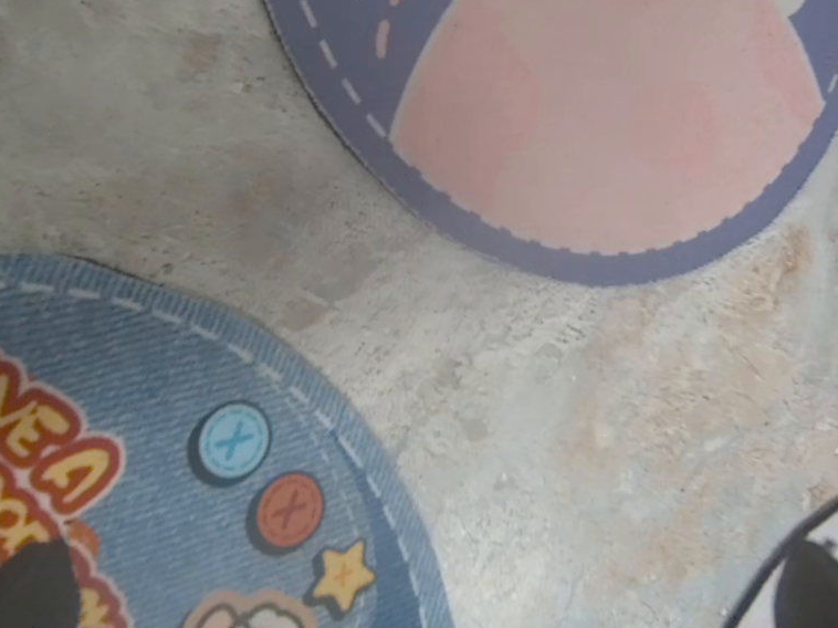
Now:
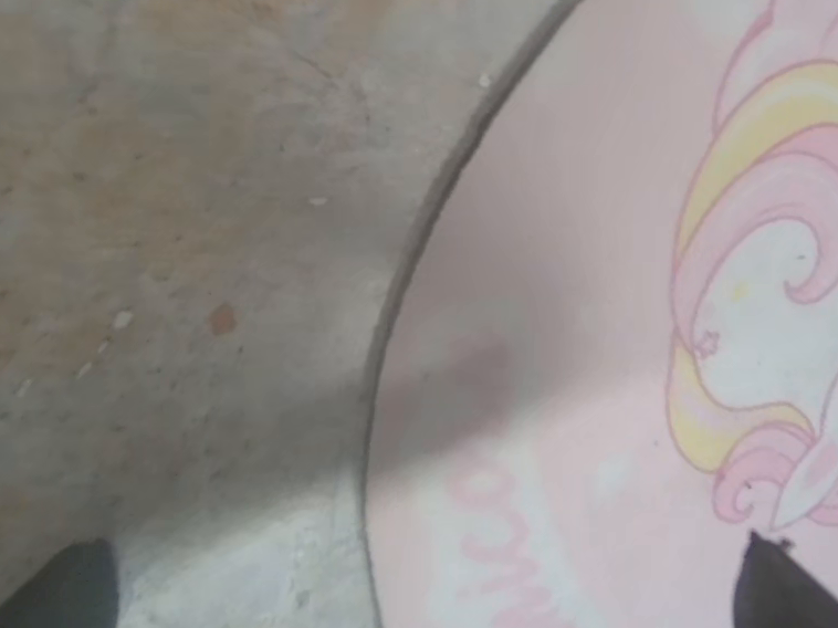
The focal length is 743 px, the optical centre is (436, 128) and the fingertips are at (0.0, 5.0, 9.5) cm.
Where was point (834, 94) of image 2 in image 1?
out of view
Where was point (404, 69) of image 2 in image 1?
[688, 607]
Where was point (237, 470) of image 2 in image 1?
out of view
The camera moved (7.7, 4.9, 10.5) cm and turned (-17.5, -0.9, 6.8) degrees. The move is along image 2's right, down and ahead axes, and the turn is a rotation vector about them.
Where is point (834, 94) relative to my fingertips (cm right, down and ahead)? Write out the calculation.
Match in image 1: out of view, so can't triangulate
Estimated depth ~ 13.0 cm
Right of the camera = (x - centre x) * depth / focal length = (834 - 436) * 13.0 / 743 = 7.0 cm
Down from the camera = (y - centre y) * depth / focal length = (94 - 128) * 13.0 / 743 = -0.6 cm
Offset = (right, down, depth) - fingertips = (7.0, -0.6, 13.0) - (0.0, 5.0, 9.5) = (7.0, -5.6, 3.5) cm
Is that point where the fingertips would close? no
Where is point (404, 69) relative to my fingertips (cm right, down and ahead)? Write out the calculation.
Match in image 1: (688, 607)
Lens distortion: small
With the camera's turn undone = (688, 607) rotated by (17.5, 0.9, -6.8) degrees = (705, 305)
Disparity in x = 705 - 404 = 301 px
Pixels from centre = 705 - 436 = 269 px
Depth = (focal length * move right - pixels from centre * move ahead) / disparity = (743 * 7.7 - 269 * 10.5) / 301 = (5721.1 - 2824.5) / 301 = 2896.6 / 301 = 9.6 cm
Right of the camera = (x - centre x) * depth / focal length = (404 - 436) * 9.6 / 743 = -0.4 cm
Down from the camera = (y - centre y) * depth / focal length = (69 - 128) * 9.6 / 743 = -0.8 cm
Offset = (right, down, depth) - fingertips = (-0.4, -0.8, 9.6) - (0.0, 5.0, 9.5) = (-0.4, -5.8, 0.1) cm
Is that point where the fingertips would close? no
